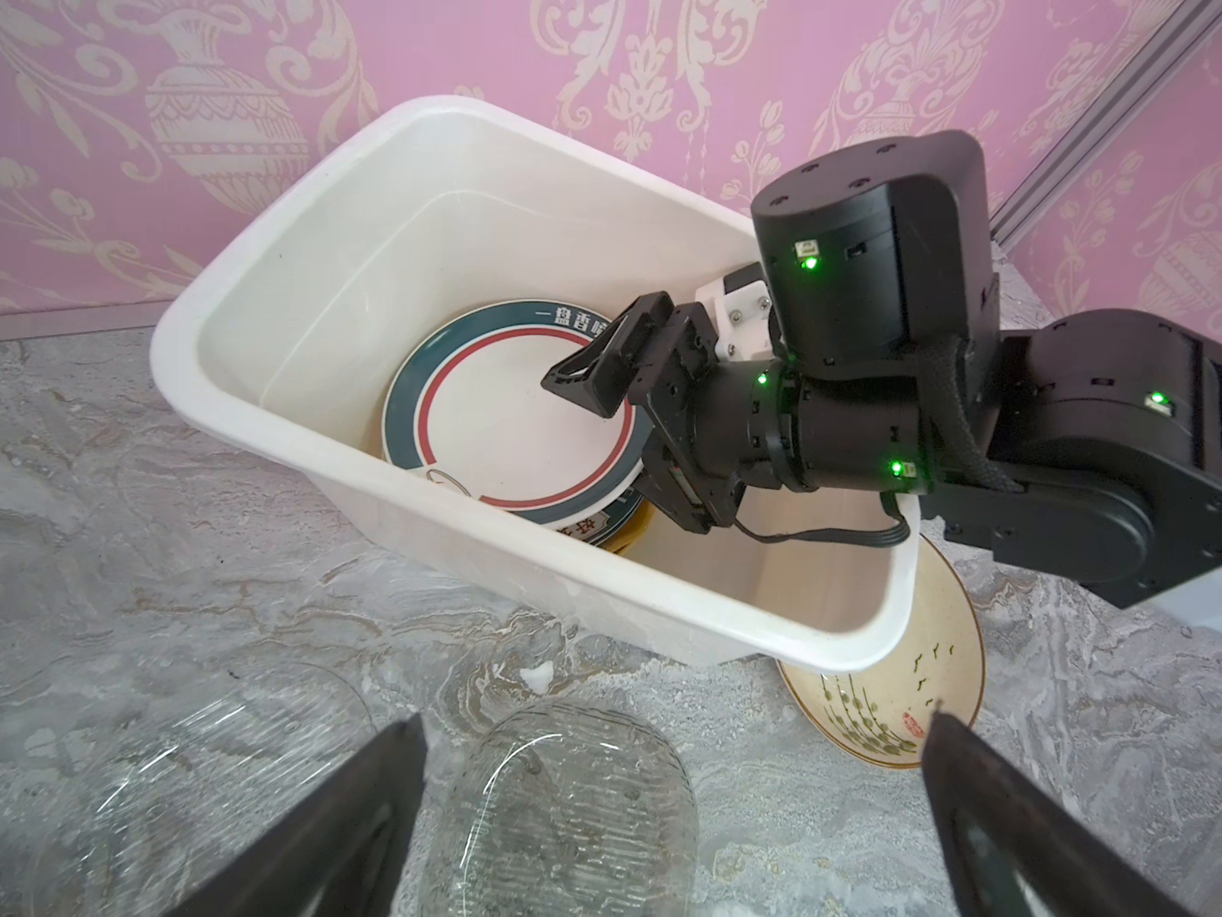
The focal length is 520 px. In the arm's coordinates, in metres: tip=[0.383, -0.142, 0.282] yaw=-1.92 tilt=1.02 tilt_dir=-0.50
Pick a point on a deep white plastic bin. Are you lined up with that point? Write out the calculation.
Deep white plastic bin: at (304, 238)
Spot straight below the gripper: (561, 771)
Gap right in the picture ≈ -0.156 m
Gap up in the picture ≈ 0.206 m
Picture right, in the arm's axes = (cos(yaw), sin(yaw)) = (cos(-1.92), sin(-1.92)) = (-0.342, -0.940)
Picture up, in the arm's axes = (-sin(yaw), cos(yaw)) = (0.940, -0.342)
Move = gap right × picture right + gap up × picture up = -0.156 × (-0.342, -0.940) + 0.206 × (0.940, -0.342) = (0.247, 0.076) m
Goal = tip + move = (0.383, -0.142) + (0.247, 0.076) = (0.630, -0.066) m
Distance to move = √(0.247² + 0.076²) = 0.258 m
Lined up (within 0.02 m)? 0.258 ≥ 0.02, so no
